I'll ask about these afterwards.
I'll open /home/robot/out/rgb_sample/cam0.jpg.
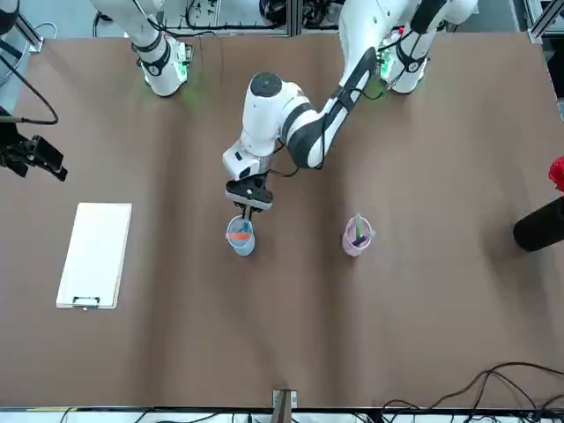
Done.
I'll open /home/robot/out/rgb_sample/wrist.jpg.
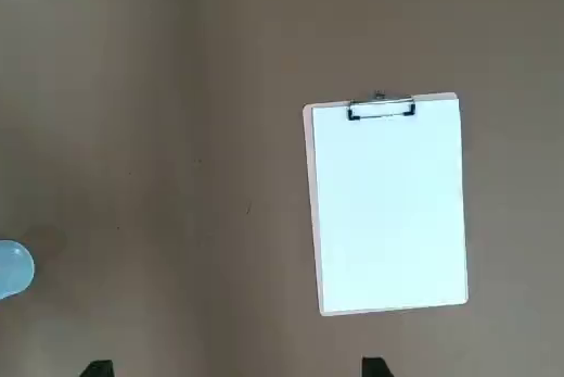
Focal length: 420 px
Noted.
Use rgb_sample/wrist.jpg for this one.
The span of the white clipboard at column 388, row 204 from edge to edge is 225 mm.
